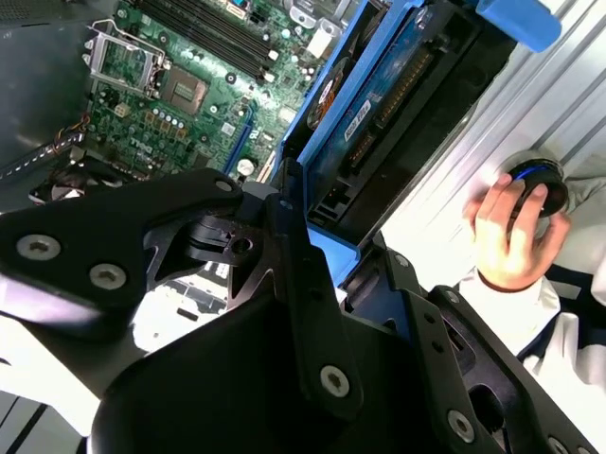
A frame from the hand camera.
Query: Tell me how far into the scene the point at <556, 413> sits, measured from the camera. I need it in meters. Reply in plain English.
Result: Along the camera's viewing axis, the point at <556, 413> is 0.087 meters out.
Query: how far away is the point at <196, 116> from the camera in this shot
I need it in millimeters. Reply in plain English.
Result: The camera is separated from the point at <196, 116> by 409 millimeters.
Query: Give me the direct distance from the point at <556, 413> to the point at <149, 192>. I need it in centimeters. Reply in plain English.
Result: Straight-line distance, the point at <556, 413> to the point at <149, 192>: 11.0 centimeters.
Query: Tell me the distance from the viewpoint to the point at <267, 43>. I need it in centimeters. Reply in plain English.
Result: The depth of the point at <267, 43> is 36.4 centimeters.
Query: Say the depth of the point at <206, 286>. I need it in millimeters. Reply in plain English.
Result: From where the picture was taken, the point at <206, 286> is about 389 millimeters away.
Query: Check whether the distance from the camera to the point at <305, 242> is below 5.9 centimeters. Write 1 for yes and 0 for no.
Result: 0
